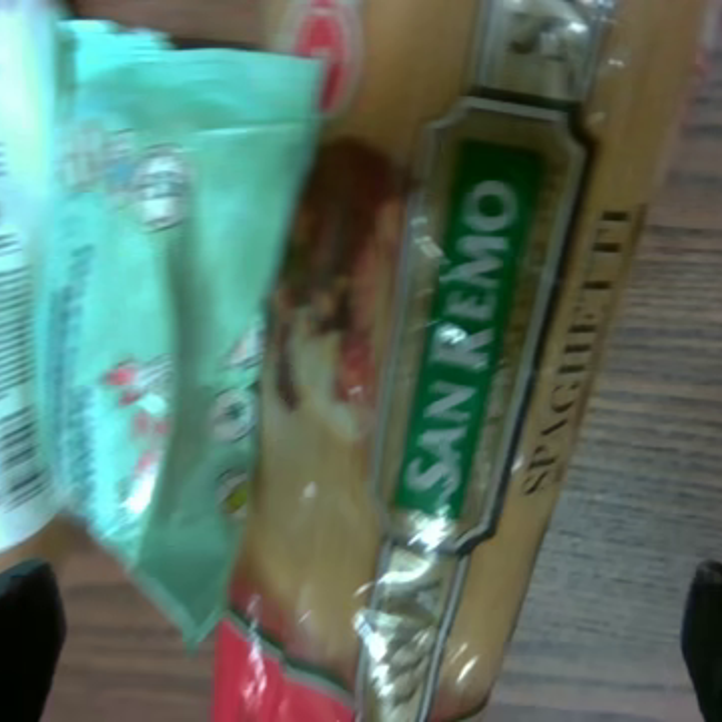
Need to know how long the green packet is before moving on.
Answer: 4.1 inches.
